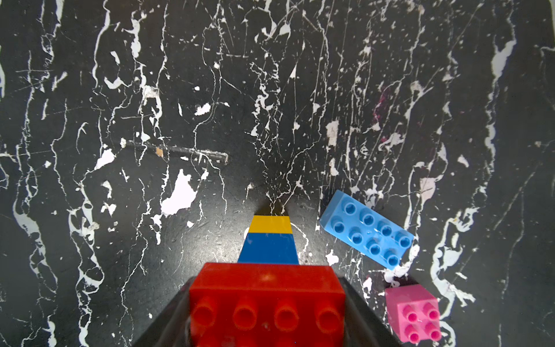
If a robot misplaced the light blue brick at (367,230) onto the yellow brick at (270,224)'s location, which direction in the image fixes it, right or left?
right
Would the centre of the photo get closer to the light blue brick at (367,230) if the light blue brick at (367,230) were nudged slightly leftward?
yes
